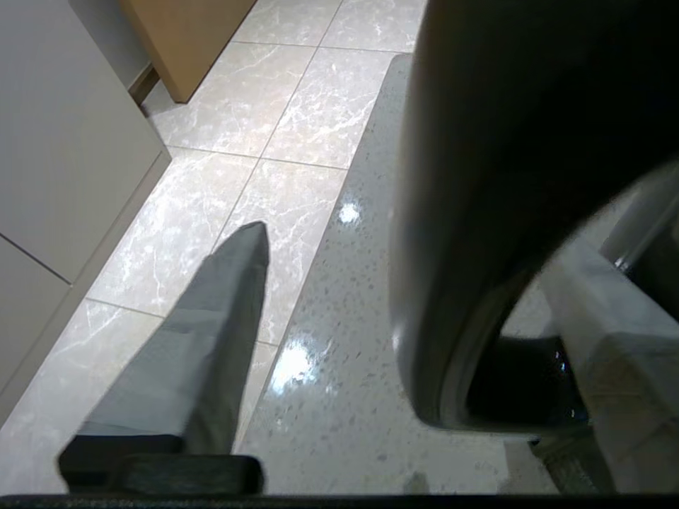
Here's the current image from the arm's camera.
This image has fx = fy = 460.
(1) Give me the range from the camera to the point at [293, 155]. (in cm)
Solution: 159.0 centimeters.
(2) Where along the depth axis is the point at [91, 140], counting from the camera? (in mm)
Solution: 1332 millimeters.
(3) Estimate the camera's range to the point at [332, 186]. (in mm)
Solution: 1480 millimeters.
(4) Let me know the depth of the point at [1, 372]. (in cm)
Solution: 119.3 centimeters.
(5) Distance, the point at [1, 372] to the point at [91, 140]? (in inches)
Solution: 26.1 inches.
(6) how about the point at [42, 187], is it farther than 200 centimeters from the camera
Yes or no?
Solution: No.
